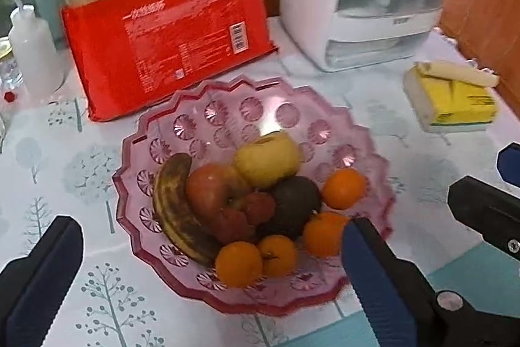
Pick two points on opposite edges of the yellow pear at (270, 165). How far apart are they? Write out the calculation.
Actual size ≈ 4.8 cm
Endpoints: (258, 138), (278, 180)
Size in the image = √((278 − 258)² + (180 − 138)²) = 47 px
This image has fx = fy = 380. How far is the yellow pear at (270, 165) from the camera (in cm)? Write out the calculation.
Distance from the camera = focal length × actual size / size in the image = 380 × 4.8 / 47 = 38.8 cm
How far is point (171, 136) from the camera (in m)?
0.421
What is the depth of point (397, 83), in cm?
55.4
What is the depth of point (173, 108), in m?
0.424
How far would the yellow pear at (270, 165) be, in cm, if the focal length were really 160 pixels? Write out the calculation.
Distance from the camera = focal length × actual size / size in the image = 160 × 4.8 / 47 = 16.3 cm
